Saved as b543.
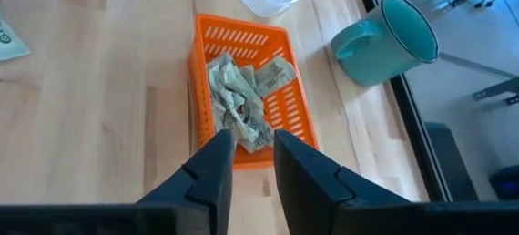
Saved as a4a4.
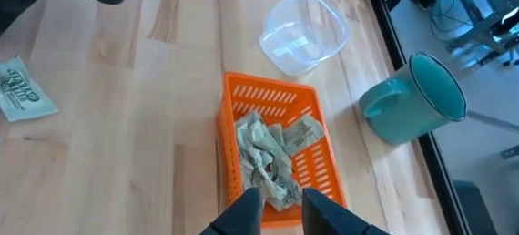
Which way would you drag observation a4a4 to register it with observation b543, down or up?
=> up
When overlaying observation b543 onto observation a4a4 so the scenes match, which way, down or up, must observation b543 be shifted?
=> down
